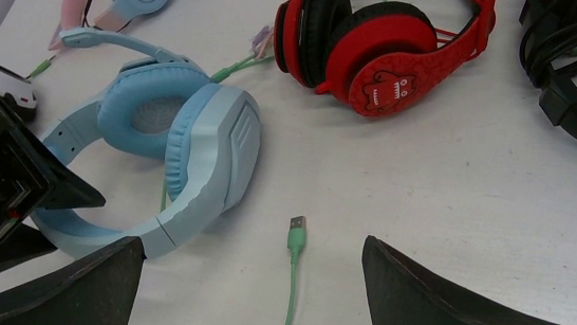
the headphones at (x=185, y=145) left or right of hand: left
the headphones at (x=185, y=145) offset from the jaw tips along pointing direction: 15.1 cm
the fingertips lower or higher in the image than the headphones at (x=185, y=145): lower
